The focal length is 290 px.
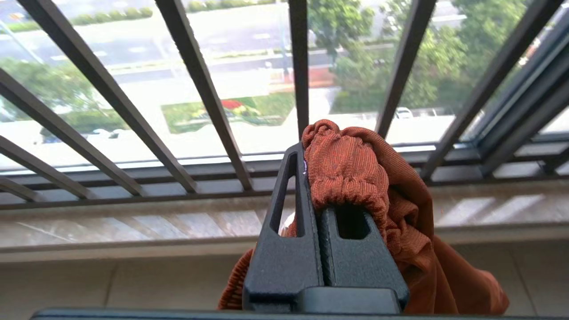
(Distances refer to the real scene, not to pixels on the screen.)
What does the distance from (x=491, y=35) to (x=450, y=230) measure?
0.44m

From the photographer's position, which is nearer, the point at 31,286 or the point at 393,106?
the point at 393,106

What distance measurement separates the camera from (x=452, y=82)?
16.60 inches

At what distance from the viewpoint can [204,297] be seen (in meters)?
0.86

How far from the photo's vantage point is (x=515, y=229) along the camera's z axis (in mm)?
645

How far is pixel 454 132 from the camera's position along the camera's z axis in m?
0.48

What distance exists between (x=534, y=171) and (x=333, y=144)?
29.28 inches

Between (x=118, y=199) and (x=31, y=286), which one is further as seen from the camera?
(x=31, y=286)

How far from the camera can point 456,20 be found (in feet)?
1.10

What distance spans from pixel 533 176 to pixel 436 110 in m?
0.36

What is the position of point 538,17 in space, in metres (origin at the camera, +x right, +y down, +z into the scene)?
(0.272, -0.160, 0.314)

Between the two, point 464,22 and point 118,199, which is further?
point 118,199

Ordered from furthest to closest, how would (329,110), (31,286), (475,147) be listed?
1. (31,286)
2. (475,147)
3. (329,110)

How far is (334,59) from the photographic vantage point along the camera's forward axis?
37.2 centimetres

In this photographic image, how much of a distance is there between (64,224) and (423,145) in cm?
86.0

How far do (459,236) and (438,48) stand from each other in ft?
1.53

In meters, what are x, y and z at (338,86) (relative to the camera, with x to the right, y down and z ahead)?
(0.073, -0.110, 0.415)

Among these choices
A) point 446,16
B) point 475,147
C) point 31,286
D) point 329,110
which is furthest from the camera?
point 31,286

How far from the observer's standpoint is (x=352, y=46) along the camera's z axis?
35.7 cm

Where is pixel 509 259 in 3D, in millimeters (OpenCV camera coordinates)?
(644, 277, 836)

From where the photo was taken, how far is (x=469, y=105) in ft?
1.43

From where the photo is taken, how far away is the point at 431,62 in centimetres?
38.7

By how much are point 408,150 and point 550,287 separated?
65.6 cm
